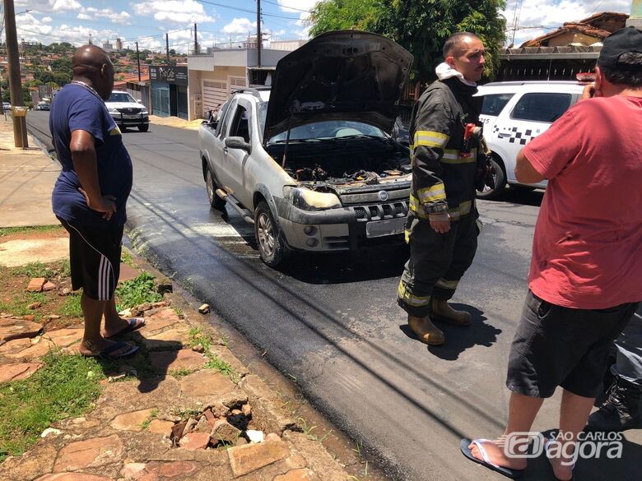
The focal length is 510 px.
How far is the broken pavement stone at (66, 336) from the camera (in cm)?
368.6
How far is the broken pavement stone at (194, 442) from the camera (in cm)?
263.3
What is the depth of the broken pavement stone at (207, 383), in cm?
313.1
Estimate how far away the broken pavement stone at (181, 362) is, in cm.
343.4
